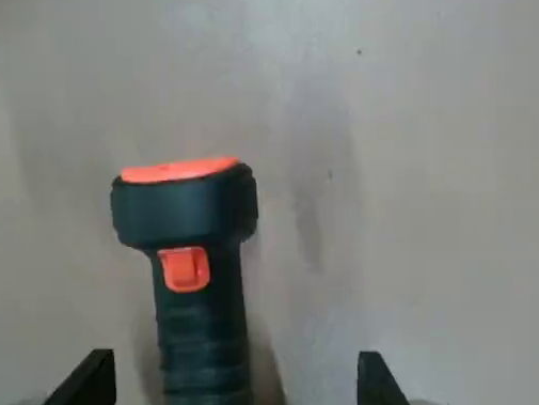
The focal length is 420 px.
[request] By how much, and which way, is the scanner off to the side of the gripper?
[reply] Left by 0.012 m.
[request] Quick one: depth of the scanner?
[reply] About 0.128 m.
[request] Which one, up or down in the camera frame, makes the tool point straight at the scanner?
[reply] Up.
